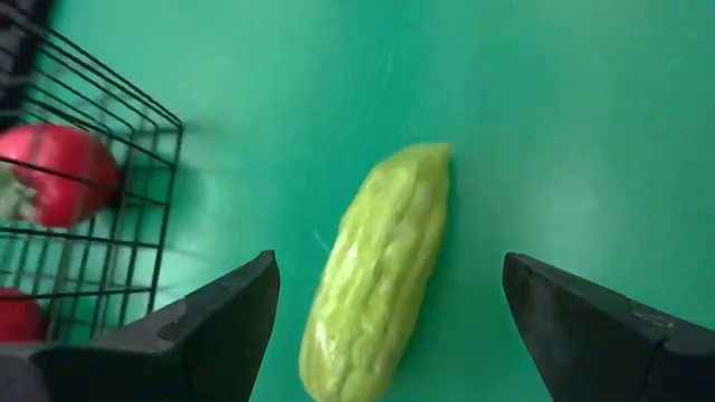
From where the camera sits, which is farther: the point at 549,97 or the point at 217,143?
the point at 217,143

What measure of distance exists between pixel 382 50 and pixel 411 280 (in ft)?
0.46

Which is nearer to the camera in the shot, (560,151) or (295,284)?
(560,151)

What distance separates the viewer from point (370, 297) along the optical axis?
0.473ft

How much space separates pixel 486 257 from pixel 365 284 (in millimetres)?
62

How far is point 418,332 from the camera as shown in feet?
0.56

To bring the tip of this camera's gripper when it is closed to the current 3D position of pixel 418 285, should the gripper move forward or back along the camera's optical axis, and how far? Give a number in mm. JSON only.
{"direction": "forward", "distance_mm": 45}

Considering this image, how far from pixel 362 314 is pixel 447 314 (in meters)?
0.05

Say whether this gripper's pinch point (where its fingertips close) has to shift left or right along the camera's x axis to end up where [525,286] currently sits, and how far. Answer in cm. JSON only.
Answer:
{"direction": "right", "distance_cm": 3.3}

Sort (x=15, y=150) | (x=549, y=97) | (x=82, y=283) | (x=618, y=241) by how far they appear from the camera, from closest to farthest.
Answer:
(x=618, y=241) → (x=549, y=97) → (x=15, y=150) → (x=82, y=283)

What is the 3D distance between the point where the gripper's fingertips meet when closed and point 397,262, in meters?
0.04

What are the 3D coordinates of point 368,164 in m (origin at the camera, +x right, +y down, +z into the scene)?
(0.004, -0.022, 0.199)

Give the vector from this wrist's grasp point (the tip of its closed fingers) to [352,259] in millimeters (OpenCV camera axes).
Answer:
(-13, 3, 39)

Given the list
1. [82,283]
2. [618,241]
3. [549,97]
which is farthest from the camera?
[82,283]

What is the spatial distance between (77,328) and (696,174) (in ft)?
1.18

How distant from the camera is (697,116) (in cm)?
15.3

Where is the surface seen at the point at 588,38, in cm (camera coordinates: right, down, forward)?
(11.2, -8.2, 17.6)

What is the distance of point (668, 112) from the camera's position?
0.515 ft

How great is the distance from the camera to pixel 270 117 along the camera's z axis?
23.1 cm

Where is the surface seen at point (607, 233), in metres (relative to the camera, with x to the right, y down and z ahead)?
(0.106, 0.013, 0.154)

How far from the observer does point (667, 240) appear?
0.481 ft

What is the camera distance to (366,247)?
0.483ft

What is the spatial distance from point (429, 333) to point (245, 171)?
0.14 metres

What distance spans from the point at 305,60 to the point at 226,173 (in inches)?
3.50

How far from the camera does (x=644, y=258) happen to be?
0.484ft

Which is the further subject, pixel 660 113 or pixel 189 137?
pixel 189 137

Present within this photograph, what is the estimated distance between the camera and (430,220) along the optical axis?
15.9 centimetres
